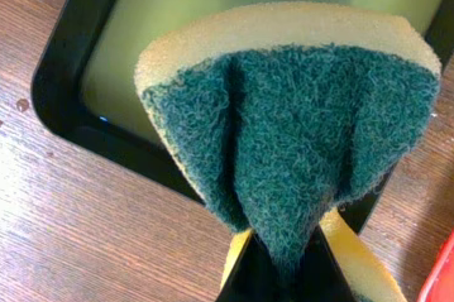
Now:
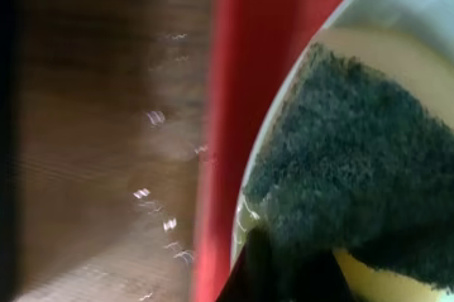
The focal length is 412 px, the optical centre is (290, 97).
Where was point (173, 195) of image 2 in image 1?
[440, 177]
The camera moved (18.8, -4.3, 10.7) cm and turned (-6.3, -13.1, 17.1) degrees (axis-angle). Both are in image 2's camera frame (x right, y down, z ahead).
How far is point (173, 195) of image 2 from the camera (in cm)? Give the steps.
Match in image 1: (440, 177)
Lens distortion: small
With the camera's turn undone = (440, 177) rotated by (6.3, 13.1, -17.1) degrees = (568, 70)
Shift in x = 568 - 173 = 395 px
Pixels from centre = 568 - 290 = 278 px
Depth = (focal length · move right - pixels from centre · move ahead) / shift = (412 · 18.8 - 278 · 10.7) / 395 = (7745.6 - 2974.6) / 395 = 4771 / 395 = 12.1 cm
